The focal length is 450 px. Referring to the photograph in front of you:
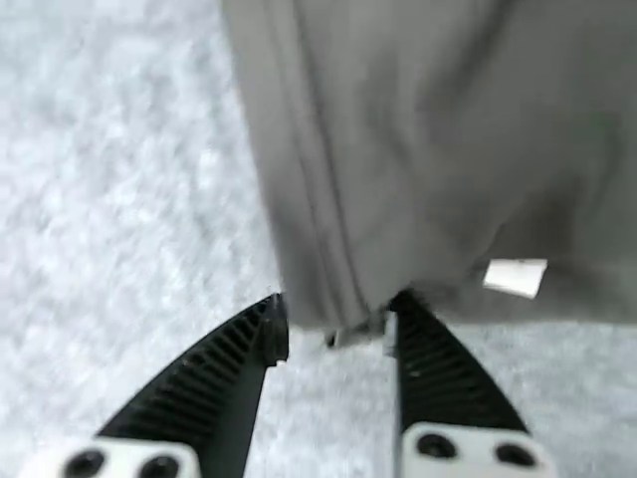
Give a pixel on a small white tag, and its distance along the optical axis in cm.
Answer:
(517, 277), 12.9 cm

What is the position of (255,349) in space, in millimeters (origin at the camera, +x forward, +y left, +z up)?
(109, 12, -28)

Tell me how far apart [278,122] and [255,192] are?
2.2 cm

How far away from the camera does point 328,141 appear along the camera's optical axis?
4.47 inches

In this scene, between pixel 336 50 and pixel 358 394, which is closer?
pixel 336 50

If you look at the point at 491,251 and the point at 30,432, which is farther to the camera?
the point at 30,432

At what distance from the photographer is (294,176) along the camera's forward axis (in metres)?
0.117

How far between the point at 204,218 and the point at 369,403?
0.276 ft

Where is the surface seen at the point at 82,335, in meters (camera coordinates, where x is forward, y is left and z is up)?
(0.144, 0.071, -0.032)

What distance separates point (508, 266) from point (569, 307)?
23 mm

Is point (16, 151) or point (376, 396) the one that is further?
point (376, 396)

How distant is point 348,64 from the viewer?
10.6 cm

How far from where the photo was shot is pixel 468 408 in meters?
0.084

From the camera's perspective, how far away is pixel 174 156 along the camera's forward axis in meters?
0.121

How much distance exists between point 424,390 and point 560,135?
70mm

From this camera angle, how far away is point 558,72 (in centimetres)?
10.6

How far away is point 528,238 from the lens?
122 millimetres

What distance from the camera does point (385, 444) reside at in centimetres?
16.2
